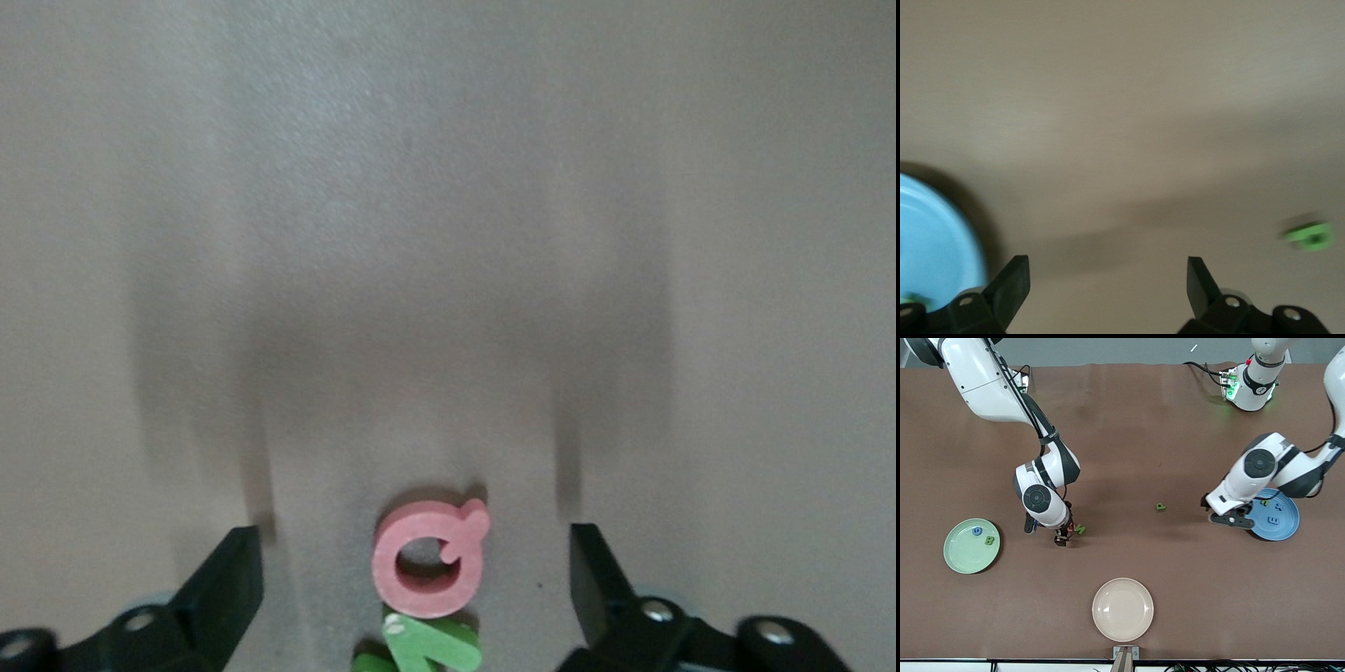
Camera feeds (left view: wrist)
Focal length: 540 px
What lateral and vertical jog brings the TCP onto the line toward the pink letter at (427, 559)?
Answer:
Correction is 4 mm right and 7 mm down.
